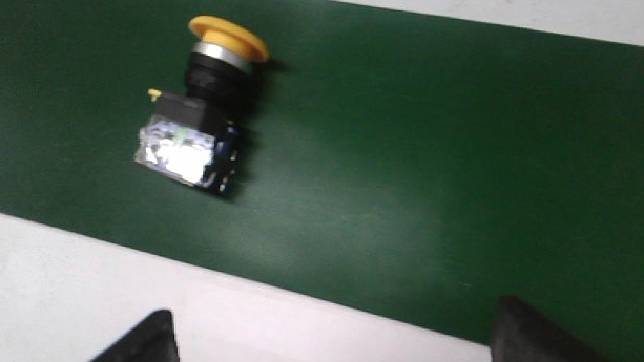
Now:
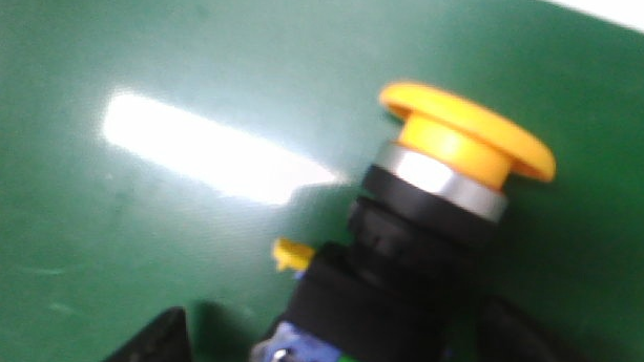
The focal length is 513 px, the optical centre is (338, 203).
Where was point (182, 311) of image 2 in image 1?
on the gripper
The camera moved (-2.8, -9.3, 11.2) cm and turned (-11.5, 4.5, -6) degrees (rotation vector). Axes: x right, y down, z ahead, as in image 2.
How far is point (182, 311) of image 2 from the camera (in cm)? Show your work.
In image 1: it moves with the camera, so can't triangulate
Estimated depth ≈ 11.2 cm
